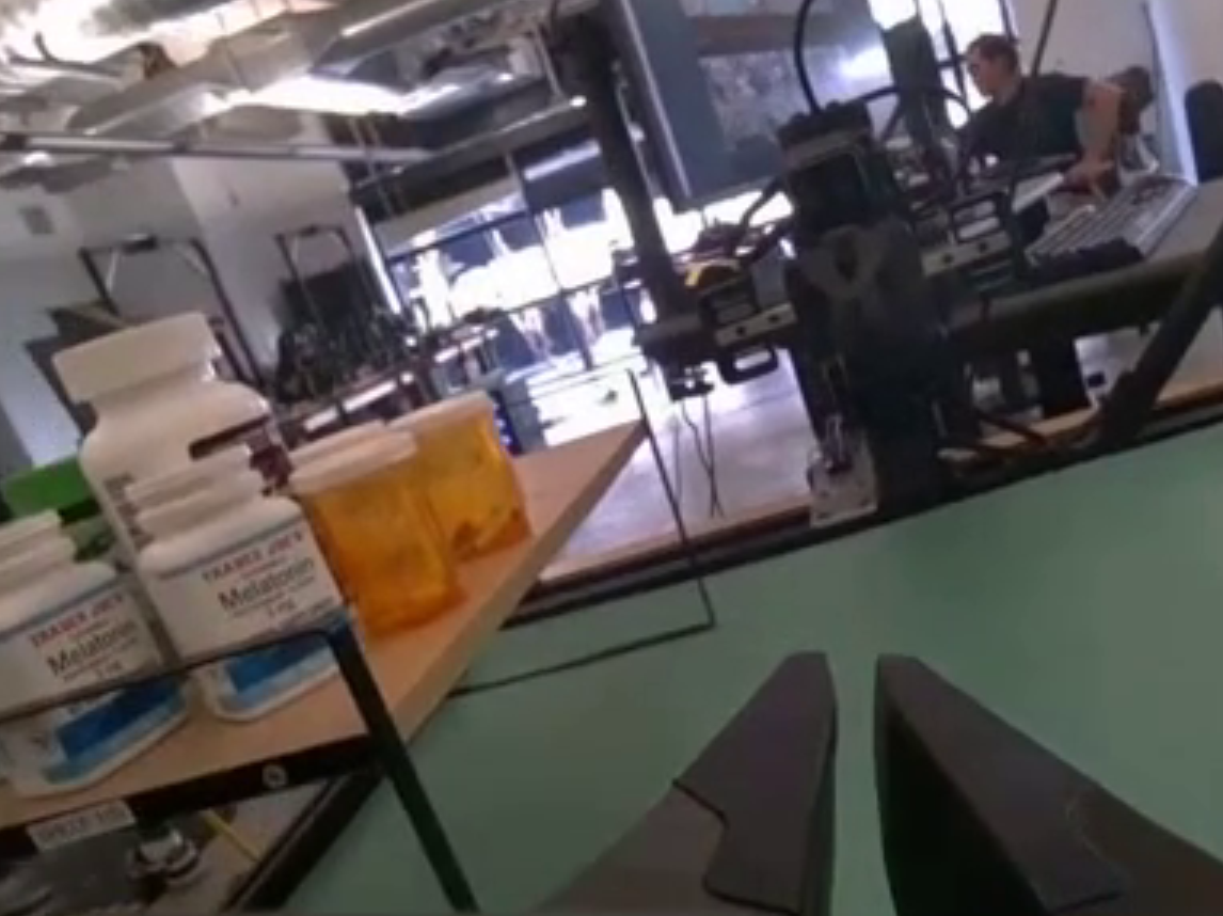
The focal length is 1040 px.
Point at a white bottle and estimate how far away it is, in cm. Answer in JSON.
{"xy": [40, 632], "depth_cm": 31.7}
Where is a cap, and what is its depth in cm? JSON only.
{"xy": [155, 350], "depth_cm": 35.9}
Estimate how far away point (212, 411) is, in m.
0.364
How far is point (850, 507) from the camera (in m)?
0.783
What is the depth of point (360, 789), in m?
0.626
